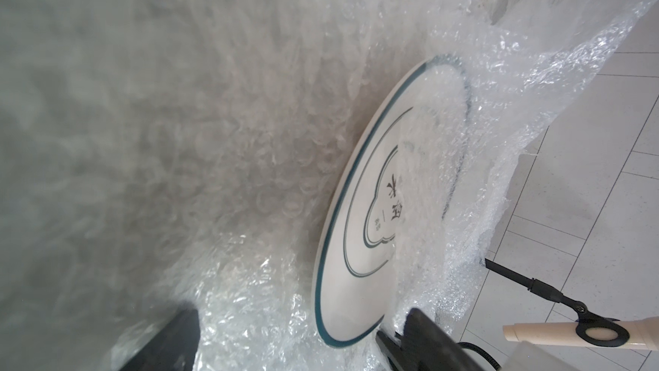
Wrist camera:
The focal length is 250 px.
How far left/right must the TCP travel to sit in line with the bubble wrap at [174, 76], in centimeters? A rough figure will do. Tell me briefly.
Roughly 3 cm left.

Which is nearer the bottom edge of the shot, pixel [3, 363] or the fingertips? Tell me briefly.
Pixel [3, 363] is closer to the bottom edge than the fingertips.

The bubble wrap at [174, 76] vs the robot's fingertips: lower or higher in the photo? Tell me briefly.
The bubble wrap at [174, 76] is higher in the photo.

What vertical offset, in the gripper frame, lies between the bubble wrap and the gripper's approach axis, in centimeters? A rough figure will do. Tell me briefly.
Estimate: 8 cm up.

